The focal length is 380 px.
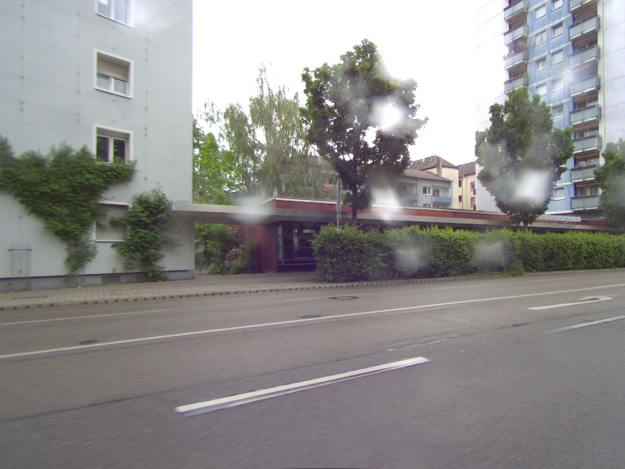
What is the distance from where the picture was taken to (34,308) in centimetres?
983

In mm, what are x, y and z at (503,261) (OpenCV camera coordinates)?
(10595, 1427, 20844)

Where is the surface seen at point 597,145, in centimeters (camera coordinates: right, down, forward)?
(2700, -805, 3542)

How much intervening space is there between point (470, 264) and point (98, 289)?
57.3ft

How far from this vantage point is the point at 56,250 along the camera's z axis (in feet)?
45.8

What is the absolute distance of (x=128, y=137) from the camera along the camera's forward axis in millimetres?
15683

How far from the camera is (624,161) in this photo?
1151 inches

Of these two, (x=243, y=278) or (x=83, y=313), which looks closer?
(x=83, y=313)

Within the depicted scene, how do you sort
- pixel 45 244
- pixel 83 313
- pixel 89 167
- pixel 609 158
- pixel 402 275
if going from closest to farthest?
pixel 83 313, pixel 45 244, pixel 89 167, pixel 402 275, pixel 609 158

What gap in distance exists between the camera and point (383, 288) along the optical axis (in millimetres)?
12815

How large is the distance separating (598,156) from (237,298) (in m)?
39.5

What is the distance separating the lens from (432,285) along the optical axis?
1325 centimetres

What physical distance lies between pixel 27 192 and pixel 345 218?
1349cm

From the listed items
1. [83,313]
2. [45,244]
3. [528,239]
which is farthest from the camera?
[528,239]

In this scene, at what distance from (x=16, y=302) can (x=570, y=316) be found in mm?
13217

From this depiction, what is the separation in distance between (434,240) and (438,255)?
725mm

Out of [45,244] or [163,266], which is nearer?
[45,244]

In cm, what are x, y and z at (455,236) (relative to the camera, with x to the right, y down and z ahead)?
(719, 9, 1906)

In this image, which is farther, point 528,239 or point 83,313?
point 528,239

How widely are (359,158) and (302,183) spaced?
21942mm

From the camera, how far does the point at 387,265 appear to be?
16875mm

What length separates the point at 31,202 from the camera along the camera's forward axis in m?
13.4

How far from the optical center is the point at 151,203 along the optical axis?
15884mm
